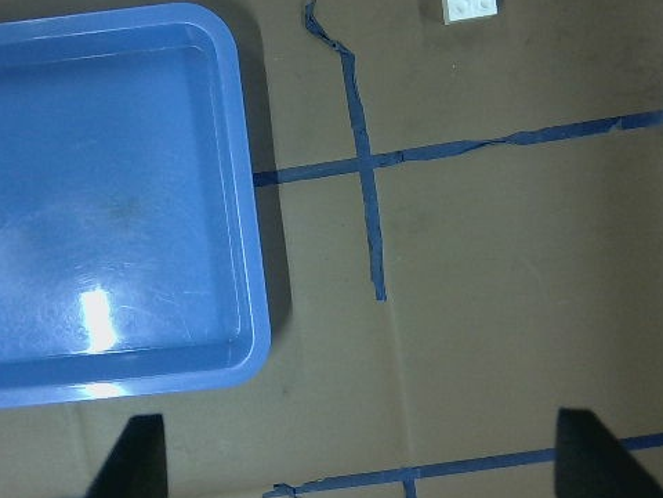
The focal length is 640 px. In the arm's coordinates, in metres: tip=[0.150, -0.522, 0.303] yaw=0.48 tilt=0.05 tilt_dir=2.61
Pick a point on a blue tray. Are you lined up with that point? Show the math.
Blue tray: at (62, 248)
Going straight down, the gripper lands at: (339, 245)
Gap right in the picture ≈ -0.203 m
Gap up in the picture ≈ 0.001 m
Picture right, in the arm's axes = (cos(yaw), sin(yaw)) = (cos(0.48), sin(0.48)) = (0.887, 0.462)
Picture up, in the arm's axes = (-sin(yaw), cos(yaw)) = (-0.462, 0.887)
Move = gap right * picture right + gap up * picture up = -0.203 * (0.887, 0.462) + 0.001 * (-0.462, 0.887) = (-0.181, -0.093) m
New position = tip + move = (0.150, -0.522) + (-0.181, -0.093) = (-0.031, -0.615) m
Length of the move = sqrt((-0.181)^2 + (-0.093)^2) = 0.203 m
Lined up (within 0.02 m)? 0.203 >= 0.02, so no
